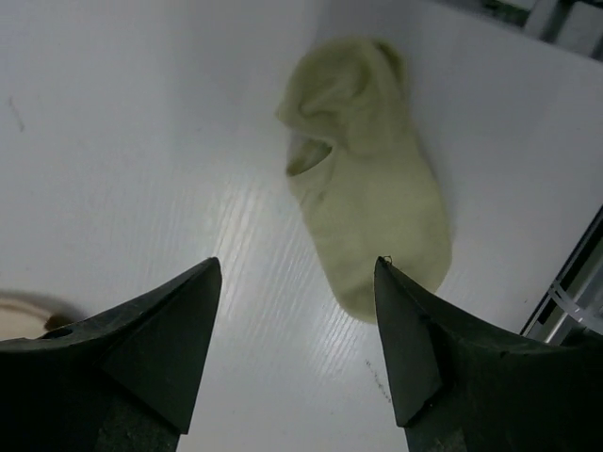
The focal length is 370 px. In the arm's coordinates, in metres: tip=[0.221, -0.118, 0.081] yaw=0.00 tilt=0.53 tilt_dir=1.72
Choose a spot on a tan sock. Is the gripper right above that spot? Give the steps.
Tan sock: at (365, 188)
Going straight down, the gripper lands at: (311, 215)
Gap right in the image ≈ 0.030 m
Gap up in the image ≈ 0.016 m
Image right, in the arm's axes = (cos(yaw), sin(yaw)) = (cos(0.00), sin(0.00)) = (1.000, 0.000)
Image up, in the arm's axes = (-sin(yaw), cos(yaw)) = (0.000, 1.000)
Move = gap right × image right + gap up × image up = 0.030 × (1.000, 0.000) + 0.016 × (0.000, 1.000) = (0.030, 0.016) m
New position = tip + move = (0.221, -0.118) + (0.030, 0.016) = (0.251, -0.102) m
Length of the move = √(0.030² + 0.016²) = 0.034 m
Lined up (within 0.02 m)? 0.034 ≥ 0.02, so no
